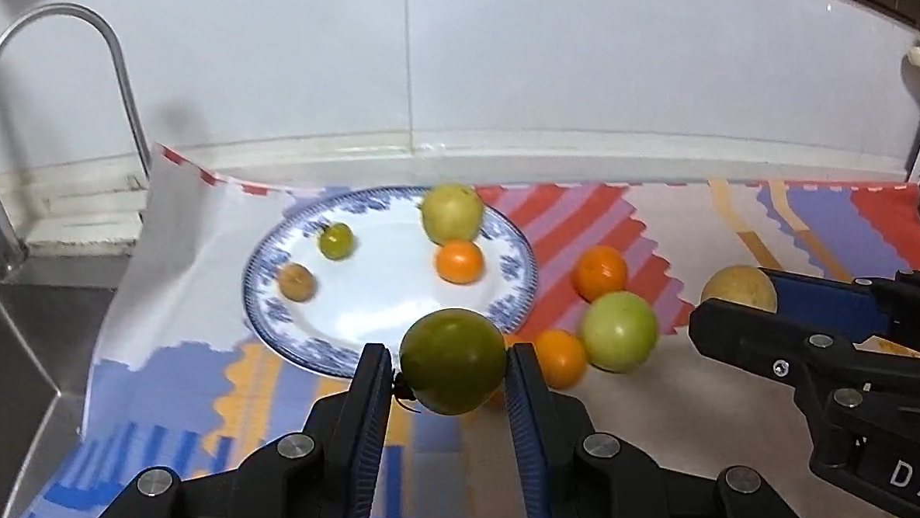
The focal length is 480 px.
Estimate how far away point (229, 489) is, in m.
0.07
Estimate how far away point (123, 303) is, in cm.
30.9
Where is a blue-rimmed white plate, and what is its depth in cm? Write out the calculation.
Pixel: (265, 267)
Edge pixels: (244, 313), (522, 232)
Size in pixels = sqrt((522 - 244)^2 + (313 - 232)^2) = 290 px
True size: about 22.1 cm
Depth = focal length * true size / size in pixels = 480 * 22.1 / 290 = 36.6 cm
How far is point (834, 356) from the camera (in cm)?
8.8
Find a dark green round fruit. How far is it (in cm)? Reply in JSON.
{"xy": [453, 358], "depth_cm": 11.7}
